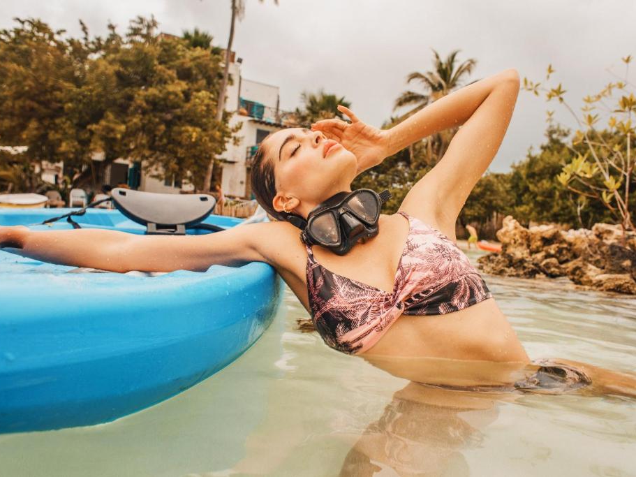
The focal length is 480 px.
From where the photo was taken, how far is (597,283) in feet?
20.8

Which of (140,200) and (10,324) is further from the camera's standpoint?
(140,200)

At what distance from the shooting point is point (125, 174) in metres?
27.3

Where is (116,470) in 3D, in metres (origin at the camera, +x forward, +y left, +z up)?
(1.21, 0.51, -0.59)

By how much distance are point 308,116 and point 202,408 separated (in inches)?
1121

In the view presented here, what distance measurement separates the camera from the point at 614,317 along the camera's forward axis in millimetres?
4174

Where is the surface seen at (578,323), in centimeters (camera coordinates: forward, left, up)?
(382, -208, -67)

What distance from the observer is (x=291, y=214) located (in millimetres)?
1836

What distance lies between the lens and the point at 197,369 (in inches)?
55.3

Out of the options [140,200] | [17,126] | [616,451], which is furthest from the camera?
[17,126]

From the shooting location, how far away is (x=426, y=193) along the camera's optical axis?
1.92 metres

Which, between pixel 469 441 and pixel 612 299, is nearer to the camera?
pixel 469 441

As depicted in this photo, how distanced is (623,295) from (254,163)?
580 centimetres

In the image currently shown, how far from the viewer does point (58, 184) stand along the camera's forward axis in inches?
860

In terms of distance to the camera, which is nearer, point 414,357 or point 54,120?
point 414,357

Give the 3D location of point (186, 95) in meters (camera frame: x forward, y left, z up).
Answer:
(18.23, 5.07, 5.50)

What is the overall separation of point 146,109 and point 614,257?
15.2 metres

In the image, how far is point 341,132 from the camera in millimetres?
2159

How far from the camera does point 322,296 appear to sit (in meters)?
1.58

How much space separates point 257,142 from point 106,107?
13.1 meters

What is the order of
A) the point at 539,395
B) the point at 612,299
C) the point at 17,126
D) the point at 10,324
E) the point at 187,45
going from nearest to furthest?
the point at 10,324 → the point at 539,395 → the point at 612,299 → the point at 17,126 → the point at 187,45

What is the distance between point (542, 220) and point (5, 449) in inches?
929

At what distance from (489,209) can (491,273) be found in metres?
18.6
